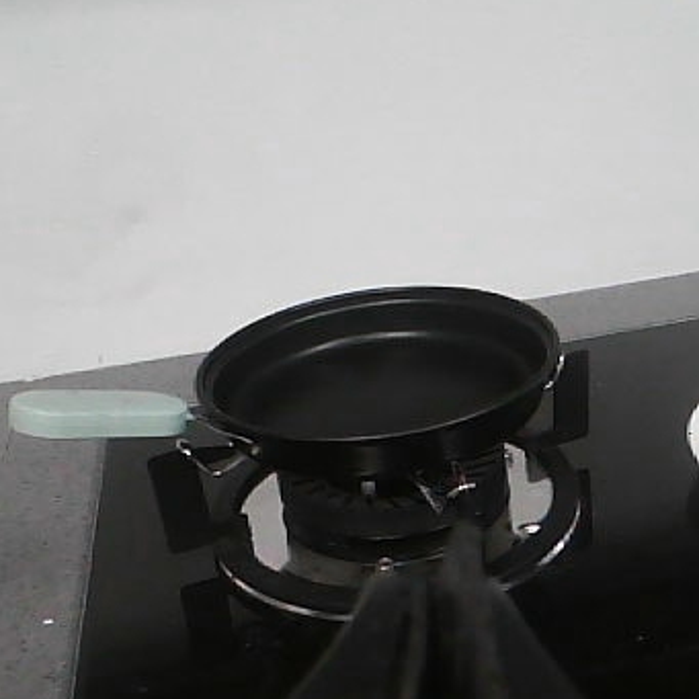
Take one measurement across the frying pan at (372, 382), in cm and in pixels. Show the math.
Real span: about 21.9 cm
Opposite edges: (10, 419), (559, 364)
Apparent span = sqrt((559 - 10)^2 + (419 - 364)^2) = 552 px
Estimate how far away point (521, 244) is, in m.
0.749
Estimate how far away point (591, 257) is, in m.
0.769
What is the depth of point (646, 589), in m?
0.430
